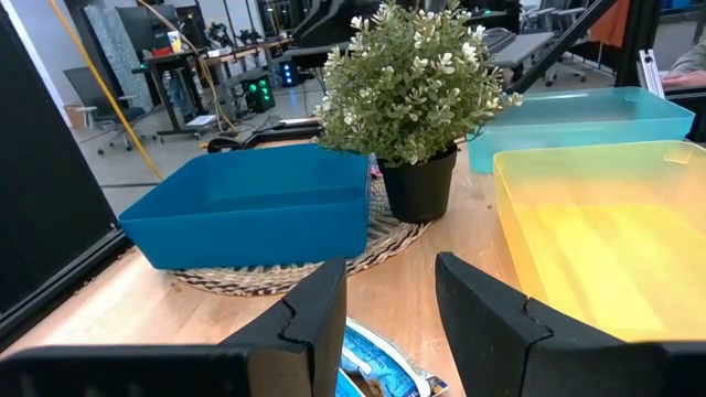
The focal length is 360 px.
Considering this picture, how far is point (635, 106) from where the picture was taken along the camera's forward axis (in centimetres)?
52.5

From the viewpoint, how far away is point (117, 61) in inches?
151.16

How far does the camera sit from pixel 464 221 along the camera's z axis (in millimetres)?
402

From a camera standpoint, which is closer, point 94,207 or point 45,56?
point 94,207

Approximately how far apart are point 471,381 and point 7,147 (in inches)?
97.40

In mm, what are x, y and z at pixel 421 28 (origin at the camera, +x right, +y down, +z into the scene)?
(54, -144, 292)

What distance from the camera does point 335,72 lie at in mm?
341

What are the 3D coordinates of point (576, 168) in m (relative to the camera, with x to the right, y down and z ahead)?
(0.238, -0.037, 0.383)

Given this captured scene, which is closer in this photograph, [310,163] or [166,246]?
[166,246]

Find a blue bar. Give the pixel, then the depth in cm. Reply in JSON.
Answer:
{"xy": [380, 369], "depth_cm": 22.4}

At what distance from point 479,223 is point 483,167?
0.411 feet

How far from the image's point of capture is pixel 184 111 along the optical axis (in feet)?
12.773

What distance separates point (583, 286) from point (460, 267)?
0.854 ft

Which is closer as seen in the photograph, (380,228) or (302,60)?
(380,228)

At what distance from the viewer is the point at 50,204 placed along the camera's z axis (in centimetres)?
194.7

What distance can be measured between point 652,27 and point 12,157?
8.305ft

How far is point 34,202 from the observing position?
73.56 inches

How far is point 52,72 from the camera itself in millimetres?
3435
